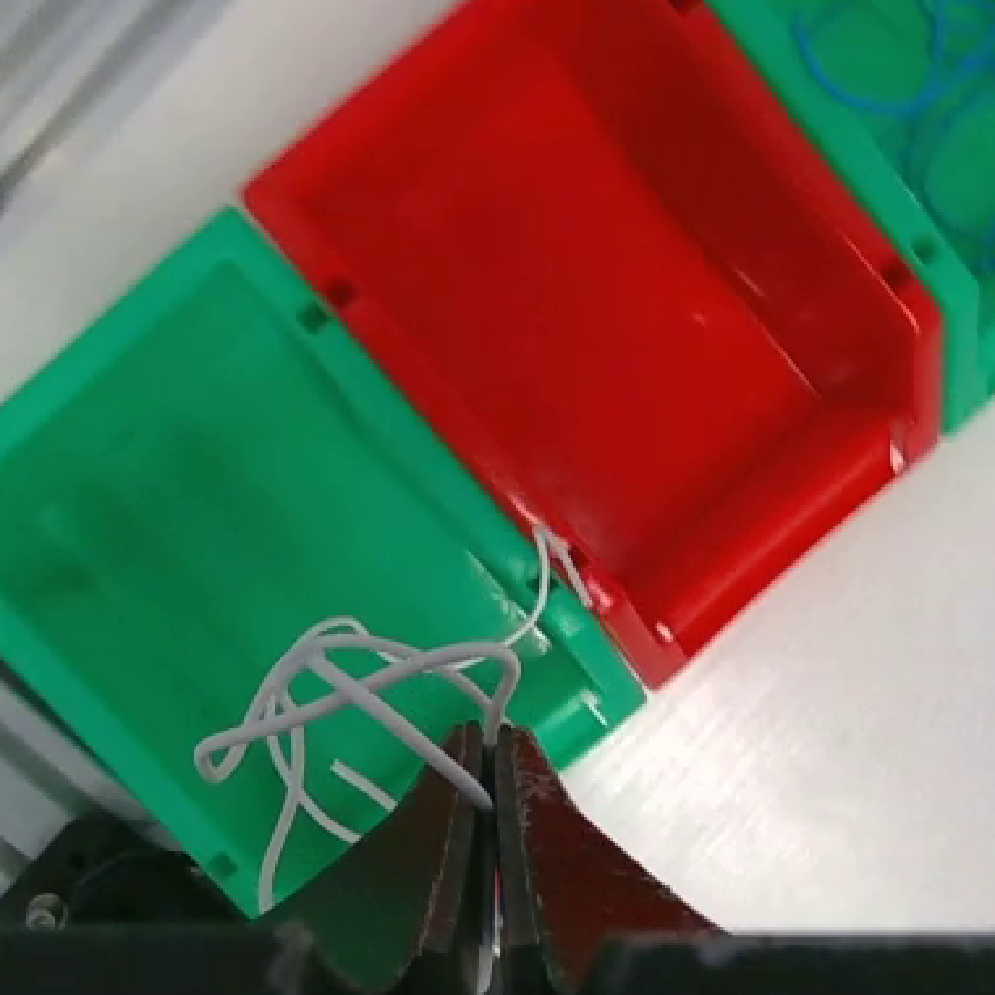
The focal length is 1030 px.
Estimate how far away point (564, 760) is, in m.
0.308
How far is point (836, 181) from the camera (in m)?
0.255
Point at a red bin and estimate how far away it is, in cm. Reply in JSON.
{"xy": [566, 216], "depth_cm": 32.5}
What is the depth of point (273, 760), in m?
0.300
